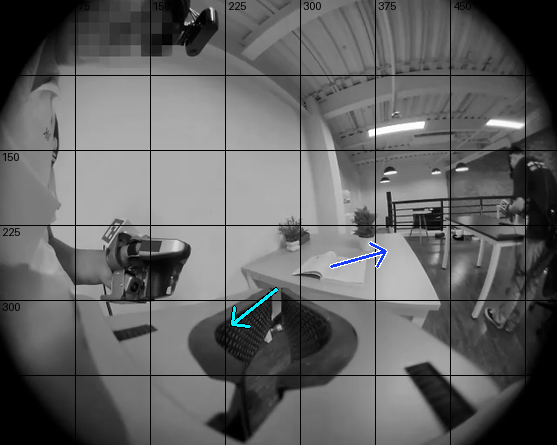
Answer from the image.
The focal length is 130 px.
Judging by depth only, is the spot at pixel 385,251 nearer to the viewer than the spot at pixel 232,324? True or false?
false
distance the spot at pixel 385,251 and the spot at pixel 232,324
95.6 centimeters
